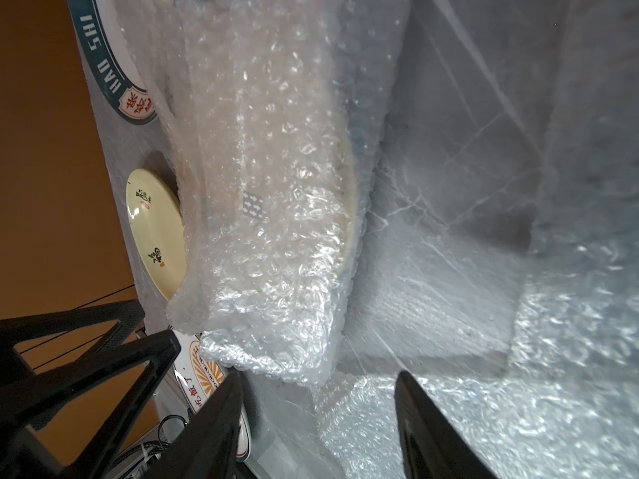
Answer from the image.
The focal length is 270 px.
Where along the depth axis is point 120,218, counting from the camera?
0.427 m from the camera.
Please compute the straight-line distance between point 13,293 and point 120,218.
About 0.183 m apart.
So how far away from us is point 516,145 in this picture?
0.103 m, roughly.
Let me check the distance from point 171,249 to point 376,267.
That's roughly 0.274 m.
